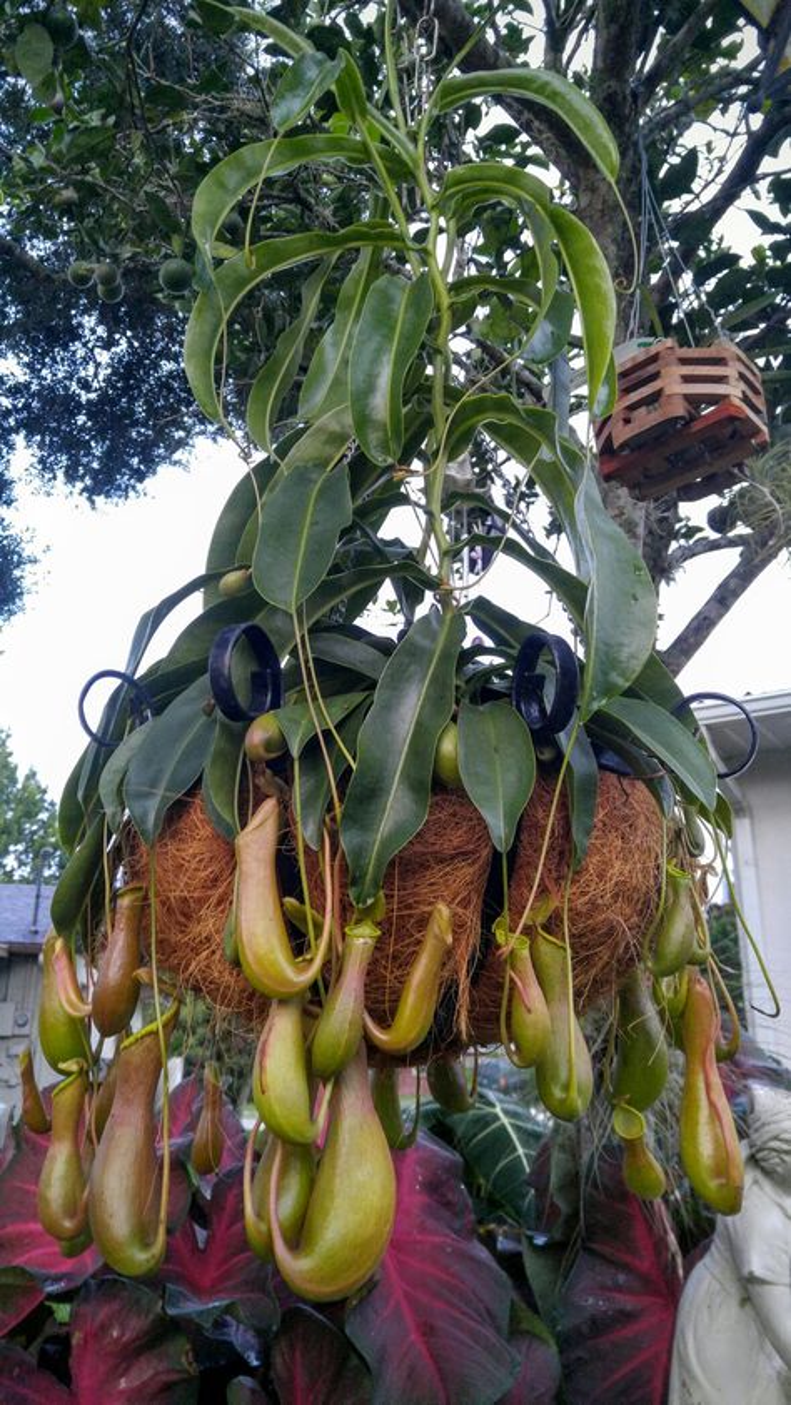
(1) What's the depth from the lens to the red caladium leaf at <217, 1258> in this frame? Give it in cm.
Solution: ~149.0cm
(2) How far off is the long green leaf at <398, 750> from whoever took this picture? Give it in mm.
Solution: ~1016mm
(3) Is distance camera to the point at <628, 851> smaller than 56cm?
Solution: No
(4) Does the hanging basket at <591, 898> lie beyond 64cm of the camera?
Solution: Yes
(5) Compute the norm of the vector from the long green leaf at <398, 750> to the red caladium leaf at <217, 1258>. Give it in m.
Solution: ~0.712m
